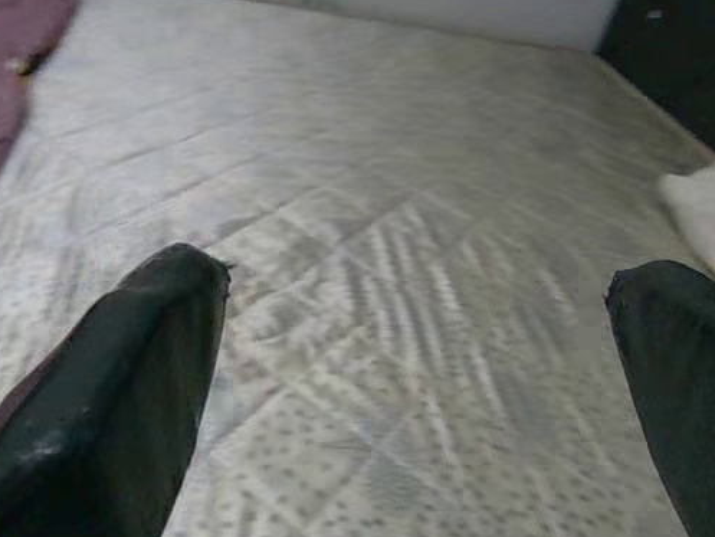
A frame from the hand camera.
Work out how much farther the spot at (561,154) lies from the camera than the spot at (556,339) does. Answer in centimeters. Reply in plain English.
The gap is 36.4 centimetres.
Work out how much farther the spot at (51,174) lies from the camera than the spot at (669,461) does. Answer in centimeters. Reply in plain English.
The gap is 59.2 centimetres.
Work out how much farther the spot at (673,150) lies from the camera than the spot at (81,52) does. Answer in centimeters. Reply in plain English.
The gap is 21.2 centimetres.
